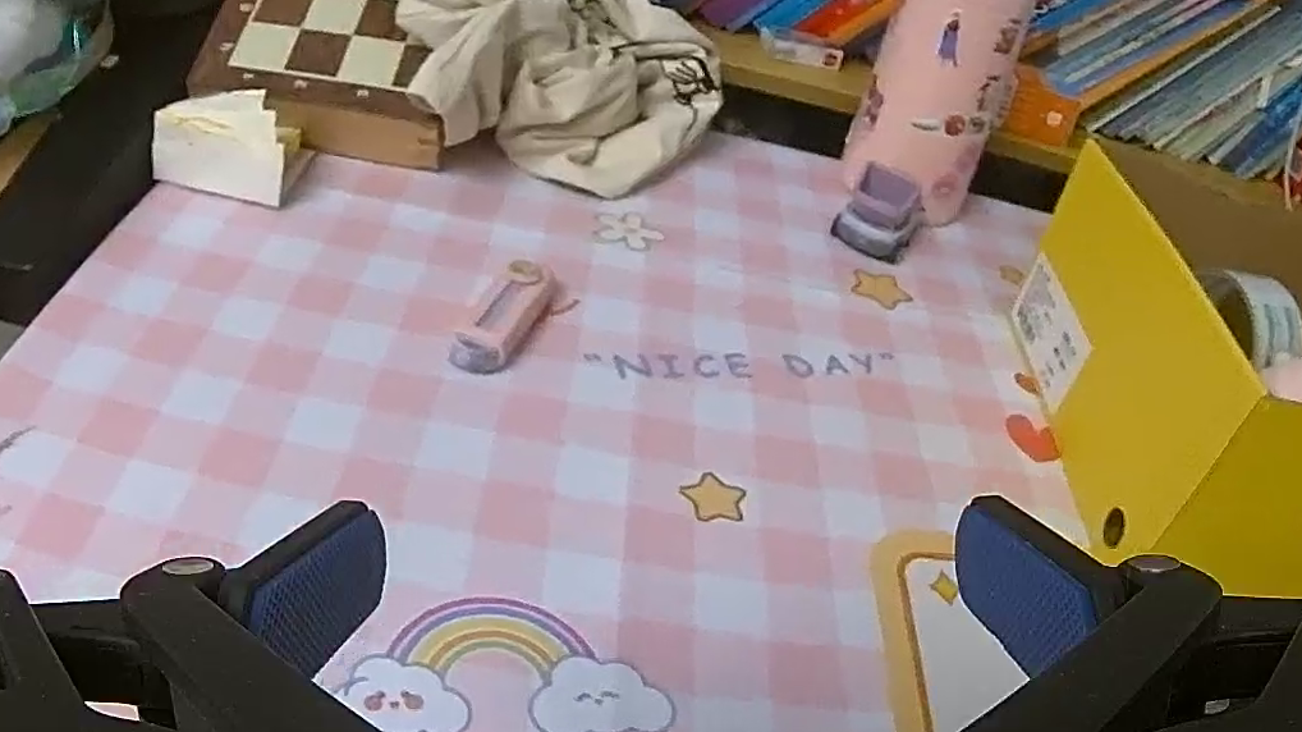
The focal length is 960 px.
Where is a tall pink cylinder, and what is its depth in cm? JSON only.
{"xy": [941, 82], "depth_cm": 54.4}
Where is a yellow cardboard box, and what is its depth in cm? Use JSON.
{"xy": [1172, 421], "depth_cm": 34.3}
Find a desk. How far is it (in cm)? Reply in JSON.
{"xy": [264, 319], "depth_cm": 38.6}
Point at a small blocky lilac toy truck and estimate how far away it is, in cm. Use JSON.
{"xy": [880, 216], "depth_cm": 53.0}
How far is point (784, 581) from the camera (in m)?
0.336
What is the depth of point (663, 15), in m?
0.571
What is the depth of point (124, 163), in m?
0.426
